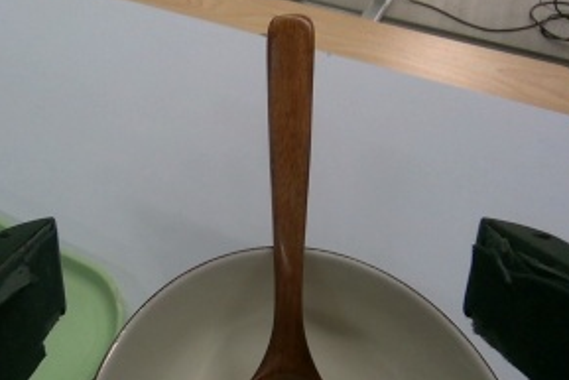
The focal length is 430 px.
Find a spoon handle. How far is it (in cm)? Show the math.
Position in the image: (288, 34)
Opposite edges: (290, 16), (290, 347)
Size in pixels = 347 - 16 = 331 px
Actual size ~ 10.9 cm
Depth = focal length * actual size / size in pixels = 430 * 10.9 / 331 = 14.2 cm
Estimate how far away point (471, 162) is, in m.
0.265
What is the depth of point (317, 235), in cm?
23.3
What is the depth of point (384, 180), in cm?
25.7
